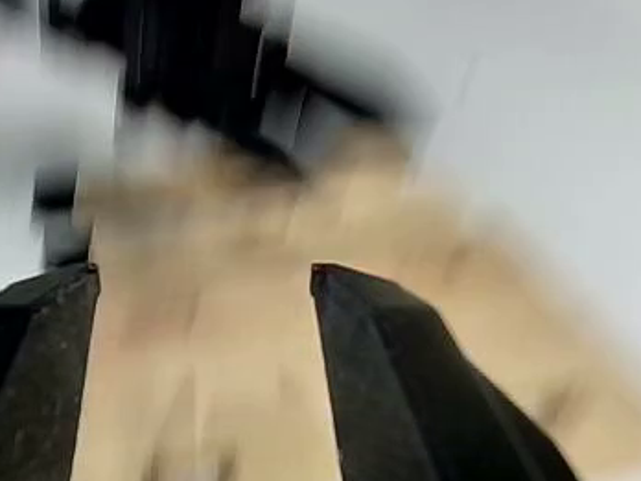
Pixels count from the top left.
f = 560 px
> What's the depth of the surface at column 214, row 398 in this frame? I need it in mm.
195
> What's the depth of the surface at column 37, row 384 in this frame? I need it in mm.
66
> What's the depth of the surface at column 489, row 286 in this frame? I need it in mm.
235
> What's the depth of the surface at column 196, row 472 in this frame? I need it in mm.
178
> What's the depth of the surface at column 481, row 410 in this frame? I need it in mm.
65
> What's the depth of the surface at column 72, row 421 in this frame? I need it in mm.
81
> Check: the surface at column 446, row 266 nearer than 600 mm to camera? Answer yes or no.
yes
